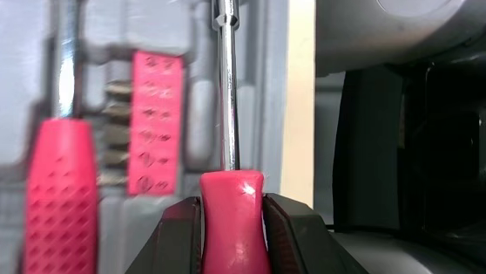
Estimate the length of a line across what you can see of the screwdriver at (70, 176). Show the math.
Actual size ~ 2.0 cm
Endpoints: (29, 175), (96, 177)
Size in pixels = sqrt((96 - 29)**2 + (177 - 175)**2) = 67 px
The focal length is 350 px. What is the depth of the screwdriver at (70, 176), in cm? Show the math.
Distance = focal length * actual size / size in pixels = 350 * 2.0 / 67 = 10.4 cm
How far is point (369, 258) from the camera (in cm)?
26.4
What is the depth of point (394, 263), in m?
0.25
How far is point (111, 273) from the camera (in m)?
0.11
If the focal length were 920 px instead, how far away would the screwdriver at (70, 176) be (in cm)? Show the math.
Distance = focal length * actual size / size in pixels = 920 * 2.0 / 67 = 27.5 cm
